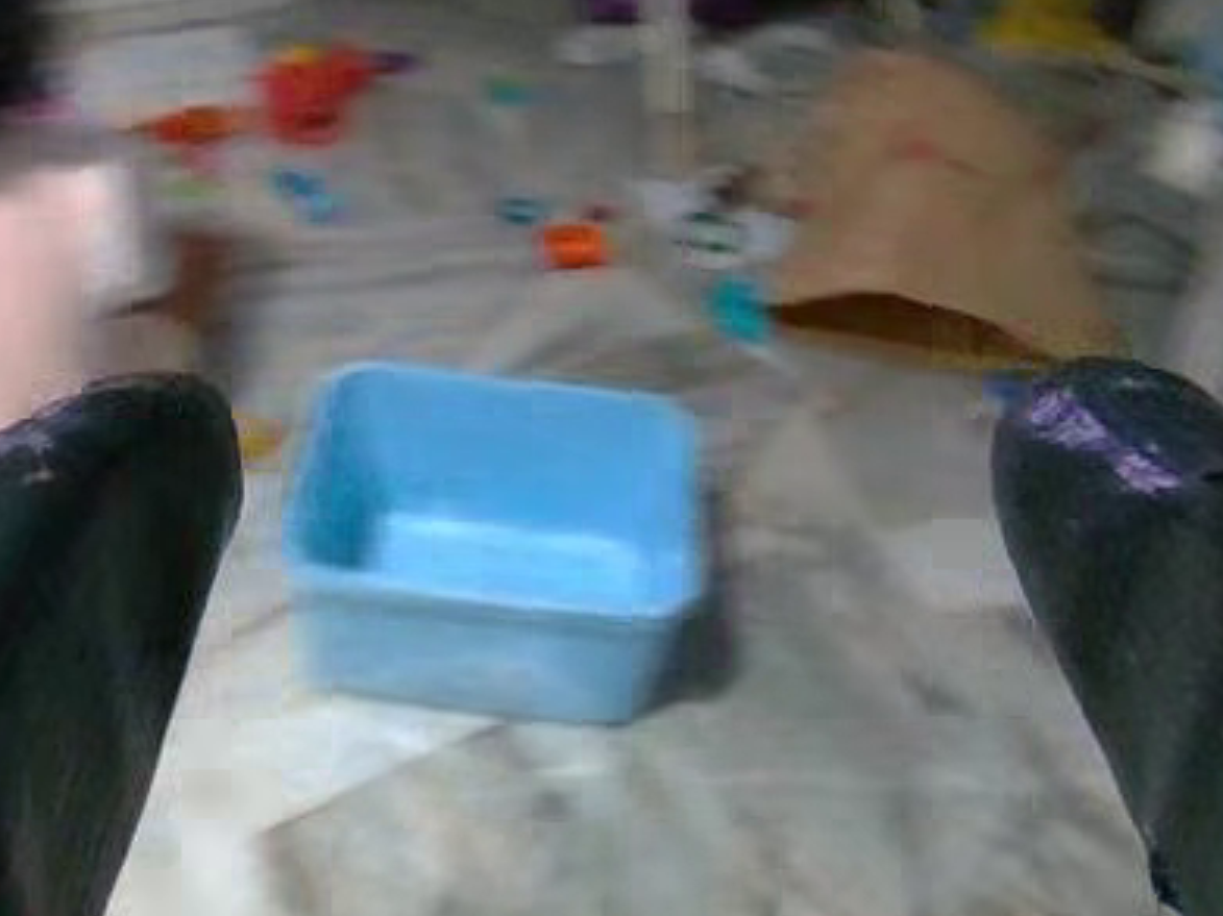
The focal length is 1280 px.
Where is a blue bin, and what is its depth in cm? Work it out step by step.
Location: (492, 620)
Opposite edges: (288, 521), (704, 571)
Size in the image = √((704 - 288)² + (571 - 521)²) = 419 px
Actual size ≈ 30.7 cm
Distance = focal length × actual size / size in the image = 1280 × 30.7 / 419 = 93.8 cm
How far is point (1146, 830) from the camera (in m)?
0.08
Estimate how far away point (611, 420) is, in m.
1.06
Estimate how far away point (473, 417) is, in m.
1.08
